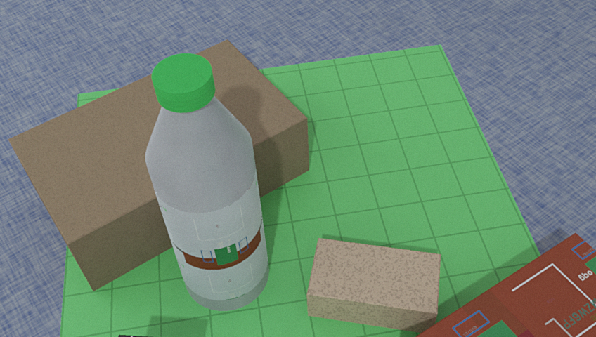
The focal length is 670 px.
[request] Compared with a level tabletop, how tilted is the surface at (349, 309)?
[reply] 90 degrees
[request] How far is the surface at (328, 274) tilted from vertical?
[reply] 90 degrees
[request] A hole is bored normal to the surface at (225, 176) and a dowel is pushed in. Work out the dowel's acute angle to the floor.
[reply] 24 degrees
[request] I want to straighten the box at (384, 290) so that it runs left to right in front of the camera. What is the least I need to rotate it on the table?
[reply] 11 degrees
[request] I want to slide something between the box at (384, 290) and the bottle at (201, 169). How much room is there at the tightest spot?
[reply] 3.3 cm
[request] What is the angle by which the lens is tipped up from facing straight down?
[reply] 40 degrees
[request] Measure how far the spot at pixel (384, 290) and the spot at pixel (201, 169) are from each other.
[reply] 15.3 cm
